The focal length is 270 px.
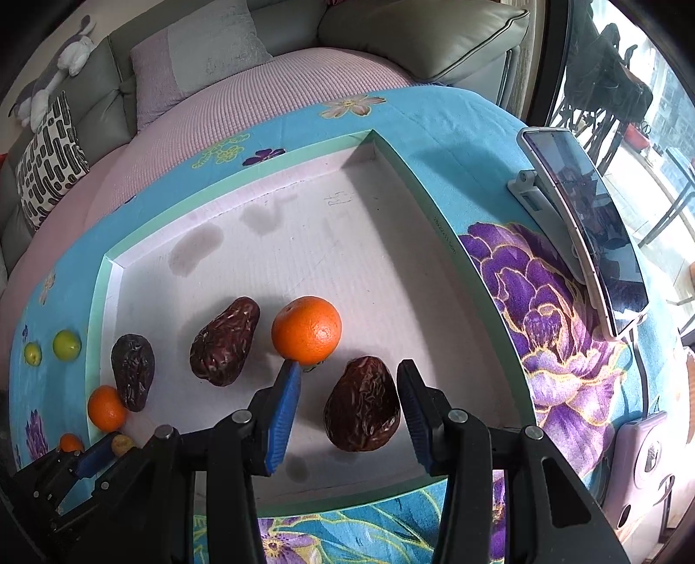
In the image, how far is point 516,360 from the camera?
10.5 centimetres

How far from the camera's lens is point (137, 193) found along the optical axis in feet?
0.938

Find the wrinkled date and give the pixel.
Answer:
(362, 410)

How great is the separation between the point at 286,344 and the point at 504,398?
11.8cm

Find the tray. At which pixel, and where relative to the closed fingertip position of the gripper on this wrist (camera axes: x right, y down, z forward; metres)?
(447, 242), offset (0.059, -0.069, 0.017)

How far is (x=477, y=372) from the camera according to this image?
131 mm

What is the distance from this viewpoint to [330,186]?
0.672ft

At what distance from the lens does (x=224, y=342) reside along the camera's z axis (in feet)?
0.425

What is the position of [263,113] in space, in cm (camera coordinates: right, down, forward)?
(-12.6, -28.4, 32.3)

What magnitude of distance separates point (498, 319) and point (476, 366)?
0.106ft

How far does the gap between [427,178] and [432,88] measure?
232mm

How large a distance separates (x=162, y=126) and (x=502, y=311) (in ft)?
2.224

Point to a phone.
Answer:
(586, 229)

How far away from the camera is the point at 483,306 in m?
0.127

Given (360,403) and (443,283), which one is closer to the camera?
(360,403)

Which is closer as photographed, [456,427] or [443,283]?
[456,427]

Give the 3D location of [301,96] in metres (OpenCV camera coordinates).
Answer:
(-0.070, -0.318, 0.326)

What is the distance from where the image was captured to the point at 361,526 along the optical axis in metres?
0.105

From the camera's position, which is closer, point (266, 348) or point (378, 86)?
point (266, 348)

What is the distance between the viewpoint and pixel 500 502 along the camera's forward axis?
0.097 m
